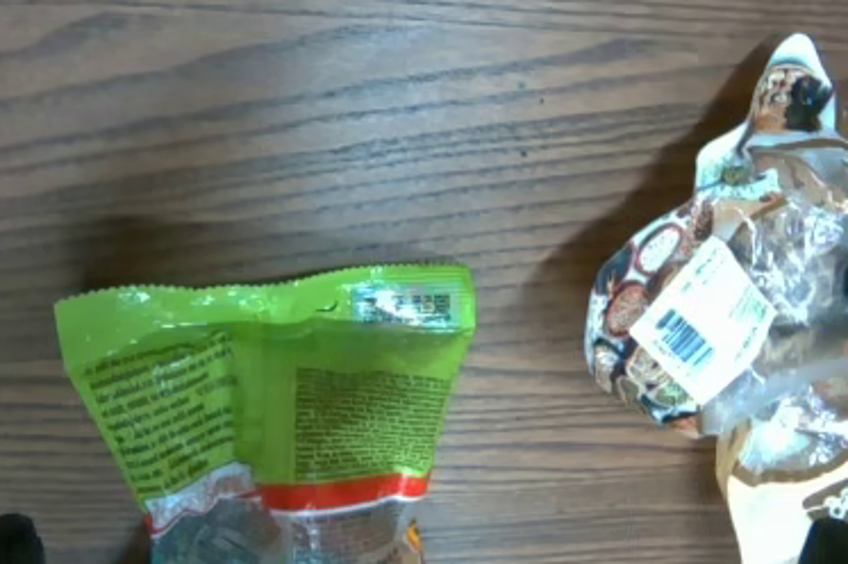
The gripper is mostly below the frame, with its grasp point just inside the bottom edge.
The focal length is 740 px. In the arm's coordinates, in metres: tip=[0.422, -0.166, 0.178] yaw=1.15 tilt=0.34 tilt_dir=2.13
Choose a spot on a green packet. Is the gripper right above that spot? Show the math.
Green packet: pixel (267, 387)
Where the gripper would land: (313, 307)
Gap right in the picture ≈ -0.017 m
Gap up in the picture ≈ -0.023 m
Picture right, in the arm's axes = (cos(yaw), sin(yaw)) = (cos(1.15), sin(1.15)) = (0.408, 0.913)
Picture up, in the arm's axes = (-sin(yaw), cos(yaw)) = (-0.913, 0.408)
Move = gap right × picture right + gap up × picture up = -0.017 × (0.408, 0.913) + (-0.023) × (-0.913, 0.408) = (0.014, -0.025) m
Target = tip + move = (0.422, -0.166) + (0.014, -0.025) = (0.436, -0.191) m
Length of the move = √(0.014² + (-0.025)²) = 0.029 m
Lined up (within 0.02 m)? 0.029 ≥ 0.02, so no
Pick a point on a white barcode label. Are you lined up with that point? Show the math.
White barcode label: pixel (703, 328)
Where the gripper would land: (313, 307)
Gap right in the picture ≈ 0.128 m
Gap up in the picture ≈ -0.003 m
Picture right, in the arm's axes = (cos(yaw), sin(yaw)) = (cos(1.15), sin(1.15)) = (0.408, 0.913)
Picture up, in the arm's axes = (-sin(yaw), cos(yaw)) = (-0.913, 0.408)
Move = gap right × picture right + gap up × picture up = 0.128 × (0.408, 0.913) + (-0.003) × (-0.913, 0.408) = (0.055, 0.116) m
Target = tip + move = (0.422, -0.166) + (0.055, 0.116) = (0.477, -0.050) m
Length of the move = √(0.055² + 0.116²) = 0.128 m
Lined up (within 0.02 m)? 0.128 ≥ 0.02, so no
